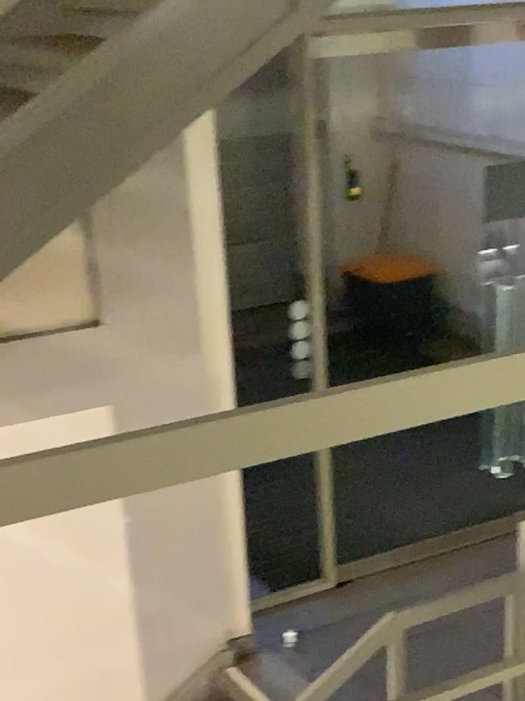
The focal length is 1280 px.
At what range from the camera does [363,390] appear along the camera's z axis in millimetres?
1875

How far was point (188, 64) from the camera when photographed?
3.86 m

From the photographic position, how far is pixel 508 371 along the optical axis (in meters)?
1.91

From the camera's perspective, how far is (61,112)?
12.2 feet

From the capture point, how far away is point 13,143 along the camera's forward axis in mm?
3714

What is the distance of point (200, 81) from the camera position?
3.90m

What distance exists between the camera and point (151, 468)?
1.64m

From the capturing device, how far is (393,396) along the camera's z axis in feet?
6.22

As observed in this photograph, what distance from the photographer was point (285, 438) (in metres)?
1.71
